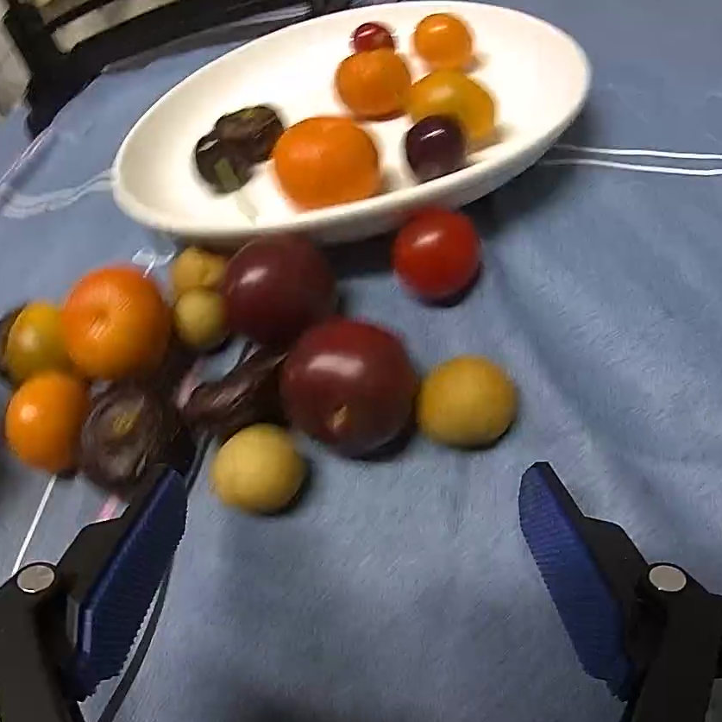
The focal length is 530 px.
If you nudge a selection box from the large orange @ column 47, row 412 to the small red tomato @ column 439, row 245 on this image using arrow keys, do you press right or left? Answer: right
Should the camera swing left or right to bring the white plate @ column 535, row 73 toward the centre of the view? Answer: right
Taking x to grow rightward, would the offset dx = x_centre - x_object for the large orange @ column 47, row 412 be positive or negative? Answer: positive
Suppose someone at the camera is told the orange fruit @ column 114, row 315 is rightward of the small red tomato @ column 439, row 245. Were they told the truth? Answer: no
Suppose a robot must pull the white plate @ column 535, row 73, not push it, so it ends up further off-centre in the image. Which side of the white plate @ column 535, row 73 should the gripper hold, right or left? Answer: right
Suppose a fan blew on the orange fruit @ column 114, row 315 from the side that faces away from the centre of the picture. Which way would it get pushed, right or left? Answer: right
